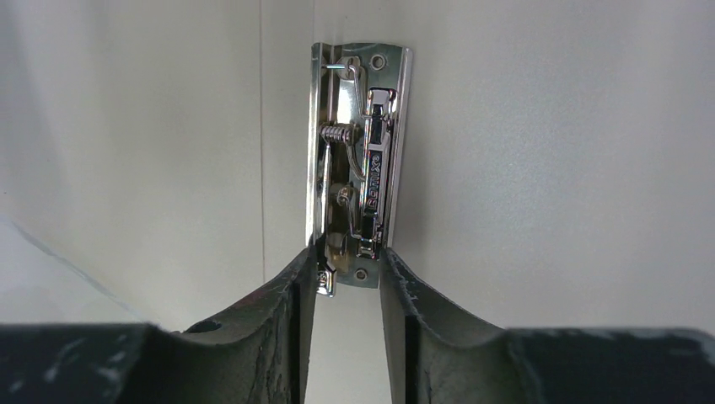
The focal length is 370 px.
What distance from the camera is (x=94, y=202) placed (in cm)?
17.4

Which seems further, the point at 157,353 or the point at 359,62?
the point at 359,62

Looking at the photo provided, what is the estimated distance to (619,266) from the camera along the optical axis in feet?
0.462

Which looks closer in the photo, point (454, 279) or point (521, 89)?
point (521, 89)

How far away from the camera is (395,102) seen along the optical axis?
13.1cm

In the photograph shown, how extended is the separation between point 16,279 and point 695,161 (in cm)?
32.1

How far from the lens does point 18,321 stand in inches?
8.26

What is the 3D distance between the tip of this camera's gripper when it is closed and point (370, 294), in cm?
2.6

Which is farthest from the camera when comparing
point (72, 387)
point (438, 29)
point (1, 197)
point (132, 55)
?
point (1, 197)

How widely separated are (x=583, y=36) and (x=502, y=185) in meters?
0.056

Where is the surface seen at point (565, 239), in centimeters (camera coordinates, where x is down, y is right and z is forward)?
(1.4, 8.1, 14.1)

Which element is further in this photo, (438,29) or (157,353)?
(438,29)

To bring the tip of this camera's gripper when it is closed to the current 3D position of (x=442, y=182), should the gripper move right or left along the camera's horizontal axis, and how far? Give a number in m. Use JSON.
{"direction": "right", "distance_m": 0.037}

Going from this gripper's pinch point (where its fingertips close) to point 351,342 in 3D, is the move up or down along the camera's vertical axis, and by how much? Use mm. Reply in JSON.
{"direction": "down", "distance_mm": 45}

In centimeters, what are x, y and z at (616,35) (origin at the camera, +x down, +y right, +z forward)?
(-5.6, 8.5, 11.9)

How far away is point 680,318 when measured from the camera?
0.468ft

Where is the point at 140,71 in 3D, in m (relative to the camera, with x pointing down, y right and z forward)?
(-0.055, -0.090, 0.150)

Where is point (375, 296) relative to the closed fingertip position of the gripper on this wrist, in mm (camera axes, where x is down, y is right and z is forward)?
(21, 12, 14)

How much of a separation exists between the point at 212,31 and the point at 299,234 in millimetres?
88

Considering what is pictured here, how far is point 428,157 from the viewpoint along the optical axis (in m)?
0.141

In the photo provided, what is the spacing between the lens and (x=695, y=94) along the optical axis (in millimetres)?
120

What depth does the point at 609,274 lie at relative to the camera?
0.467ft

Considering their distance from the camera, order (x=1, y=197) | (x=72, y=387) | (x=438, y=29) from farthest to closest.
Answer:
1. (x=1, y=197)
2. (x=438, y=29)
3. (x=72, y=387)

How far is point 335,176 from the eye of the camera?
0.141 metres

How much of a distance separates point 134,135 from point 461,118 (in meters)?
0.139

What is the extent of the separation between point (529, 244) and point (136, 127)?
0.173 m

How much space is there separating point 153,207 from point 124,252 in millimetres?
33
